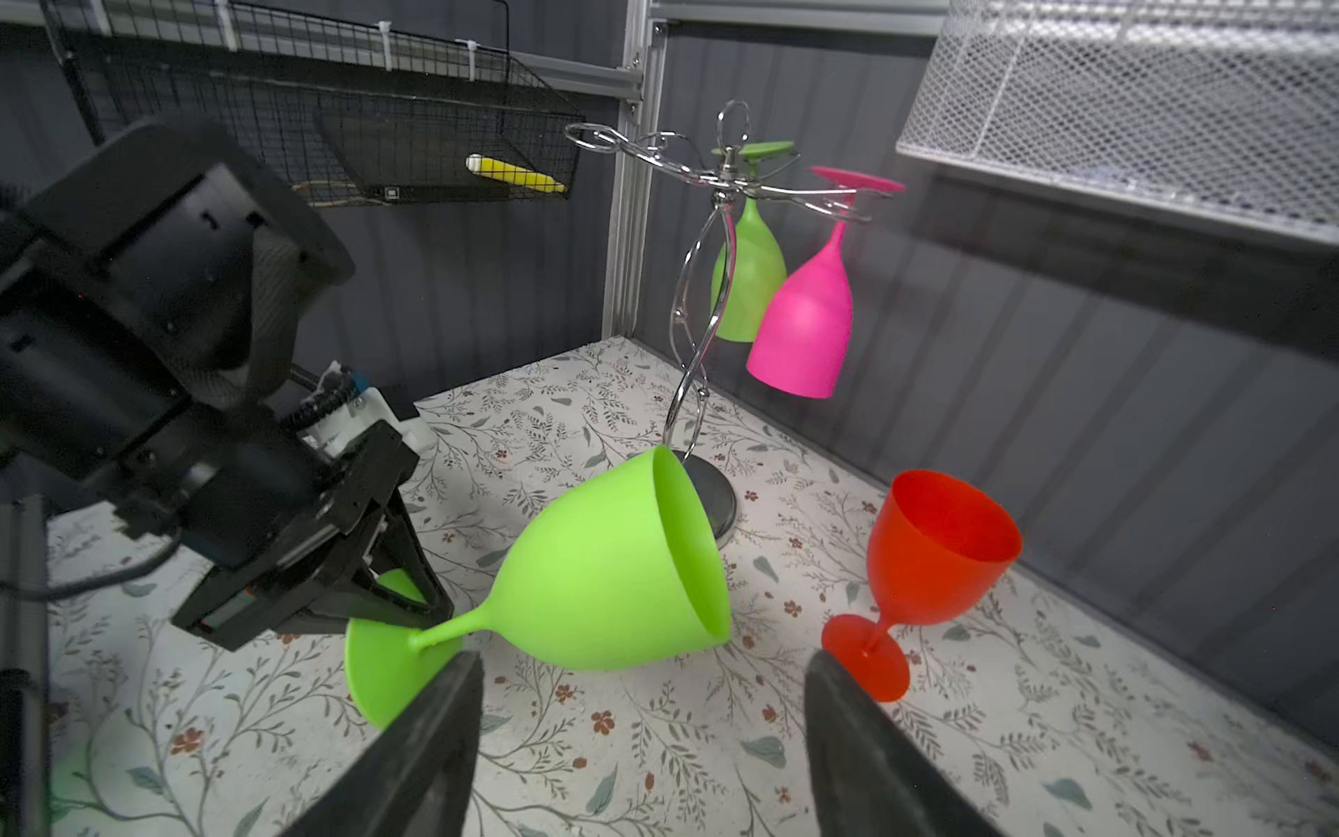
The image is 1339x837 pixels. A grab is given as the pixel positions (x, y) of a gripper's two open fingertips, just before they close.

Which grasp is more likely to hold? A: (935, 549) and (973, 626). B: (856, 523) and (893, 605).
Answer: A

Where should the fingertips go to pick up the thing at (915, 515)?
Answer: [[838, 578], [946, 660]]

